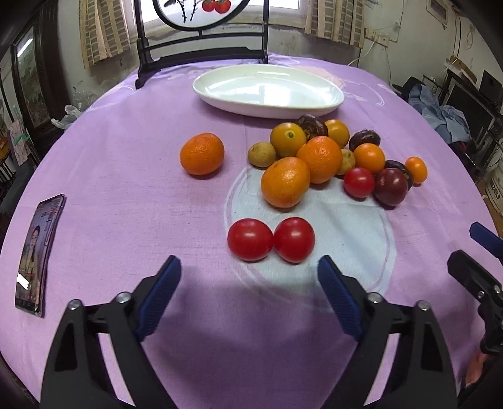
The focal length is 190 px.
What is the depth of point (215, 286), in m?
0.124
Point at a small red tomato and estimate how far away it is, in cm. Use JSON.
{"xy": [294, 235], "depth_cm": 12.0}
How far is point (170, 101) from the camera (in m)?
0.291
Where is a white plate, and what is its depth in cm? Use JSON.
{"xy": [252, 90], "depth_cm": 30.3}
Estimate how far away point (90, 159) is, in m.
0.206
